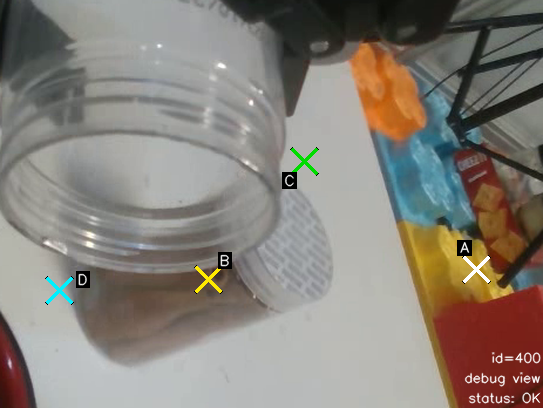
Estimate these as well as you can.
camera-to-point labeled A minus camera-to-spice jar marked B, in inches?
28.3 inches

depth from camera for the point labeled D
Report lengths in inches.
14.2 inches

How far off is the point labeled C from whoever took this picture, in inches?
24.4 inches

